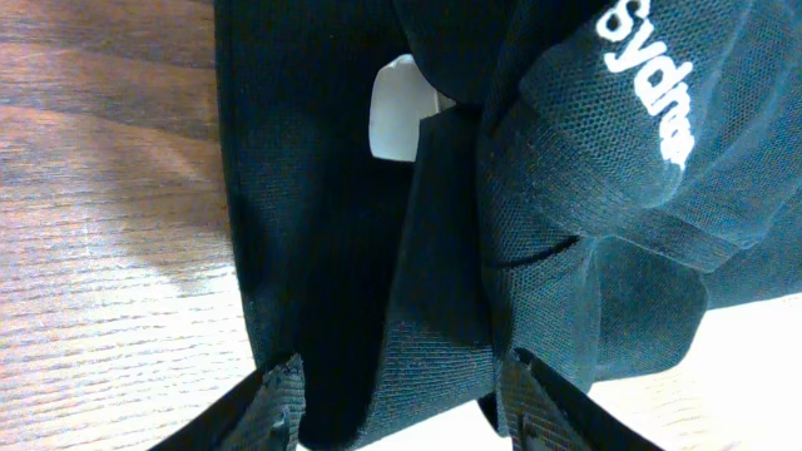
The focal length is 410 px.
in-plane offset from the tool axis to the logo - Right 5 cm, then up 6 cm.
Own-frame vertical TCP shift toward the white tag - Up.
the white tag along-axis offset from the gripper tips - 4 cm.
